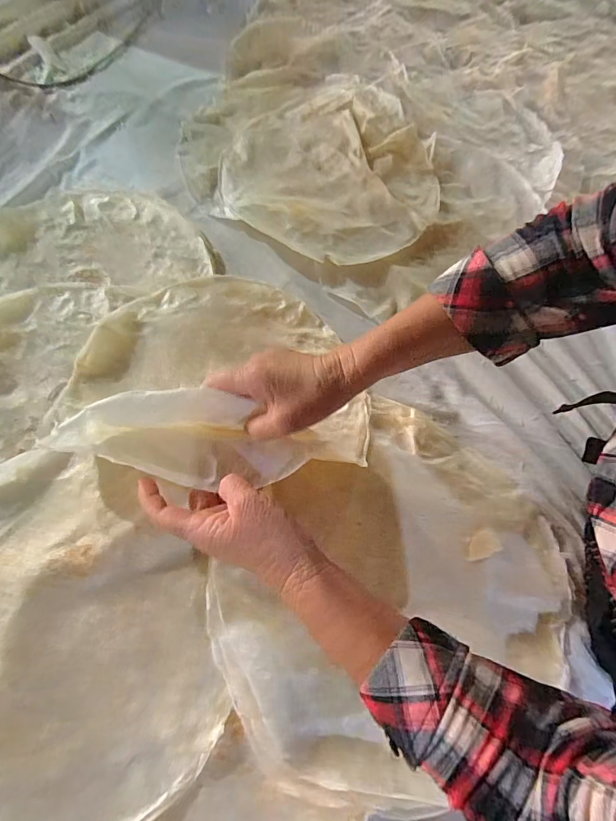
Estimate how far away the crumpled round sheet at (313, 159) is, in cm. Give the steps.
Edges: (217, 183), (439, 183)
Real size ~ 33.4 cm
Size in pixels = 439 - 217 = 222 px
Focal length ~ 390 px
Distance = focal length * real size / size in pixels = 390 * 33.4 / 222 = 58.7 cm
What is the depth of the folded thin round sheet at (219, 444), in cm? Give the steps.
Edges: (45, 438), (366, 457)
Real size ~ 27.6 cm
Size in pixels = sqrt((366 - 45)**2 + (457 - 438)**2) = 322 px
Distance = focal length * real size / size in pixels = 390 * 27.6 / 322 = 33.4 cm
